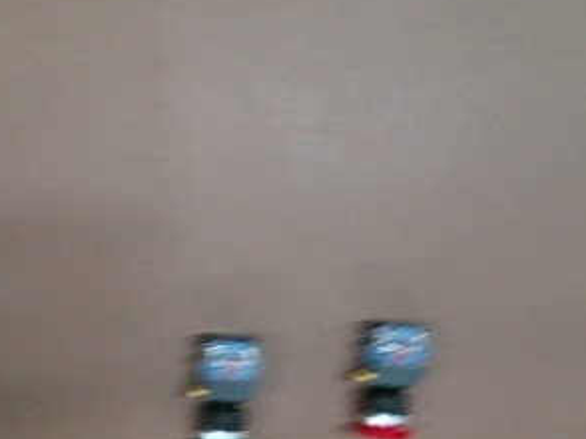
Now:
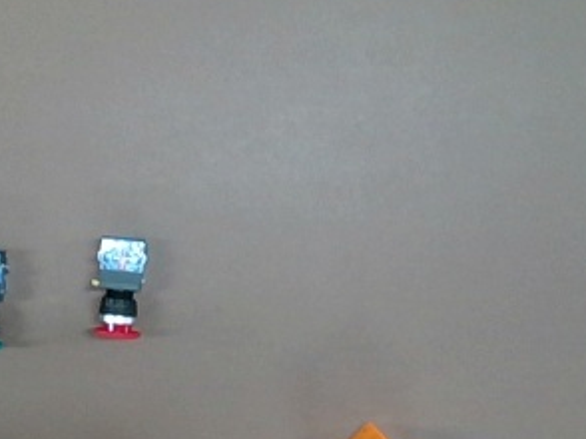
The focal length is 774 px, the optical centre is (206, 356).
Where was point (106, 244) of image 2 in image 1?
[386, 335]
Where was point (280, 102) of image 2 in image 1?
[581, 166]
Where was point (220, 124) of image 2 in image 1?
[511, 191]
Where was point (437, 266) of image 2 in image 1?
out of view
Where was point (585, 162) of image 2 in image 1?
out of view
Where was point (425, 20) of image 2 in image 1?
out of view
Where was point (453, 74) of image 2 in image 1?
out of view
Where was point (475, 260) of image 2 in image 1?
out of view
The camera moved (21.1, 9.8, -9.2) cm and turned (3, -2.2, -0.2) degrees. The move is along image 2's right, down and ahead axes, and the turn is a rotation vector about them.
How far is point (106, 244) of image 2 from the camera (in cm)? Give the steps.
In image 1: (386, 335)
Lens distortion: small
With the camera's turn undone = (386, 335) rotated by (-3, 2.2, 0.2) degrees = (418, 376)
Shift in x = 418 - 106 = 312 px
Pixels from centre = 418 - 206 = 212 px
Depth = (focal length · move right - pixels from centre · move ahead) / shift = (774 · 21.1 - 212 · (-9.2)) / 312 = (16331.4 - (-1950.4)) / 312 = 18281.8 / 312 = 58.6 cm
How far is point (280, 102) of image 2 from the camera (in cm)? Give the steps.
In image 1: (581, 166)
Lens distortion: small
With the camera's turn undone = (581, 166) rotated by (-3, 2.2, 0.2) degrees = (614, 207)
Shift in x = 614 - 280 = 334 px
Pixels from centre = 614 - 206 = 408 px
Depth = (focal length · move right - pixels from centre · move ahead) / shift = (774 · 21.1 - 408 · (-9.2)) / 334 = (16331.4 - (-3753.6)) / 334 = 20085 / 334 = 60.1 cm
